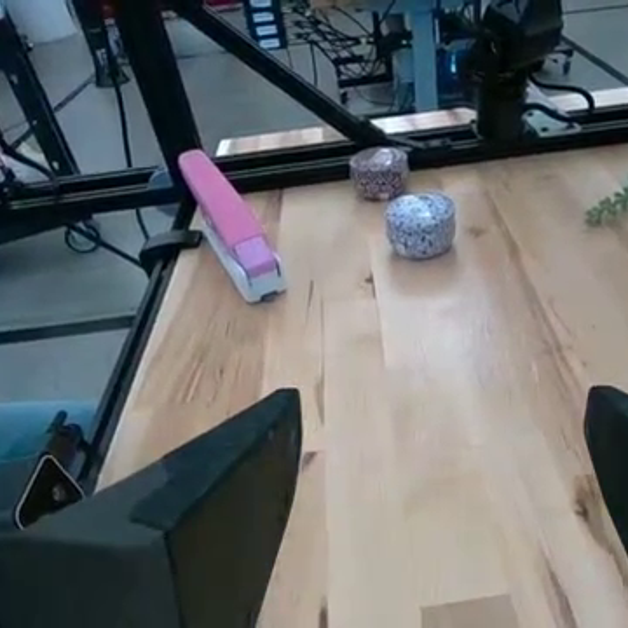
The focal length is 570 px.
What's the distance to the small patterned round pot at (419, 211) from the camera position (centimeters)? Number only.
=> 48.5
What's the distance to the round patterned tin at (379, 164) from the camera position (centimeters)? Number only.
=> 58.0
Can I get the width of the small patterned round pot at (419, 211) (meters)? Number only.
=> 0.057
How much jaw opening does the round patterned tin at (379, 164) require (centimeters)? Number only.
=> 5.8
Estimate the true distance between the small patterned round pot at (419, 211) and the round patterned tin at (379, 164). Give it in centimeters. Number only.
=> 12.1
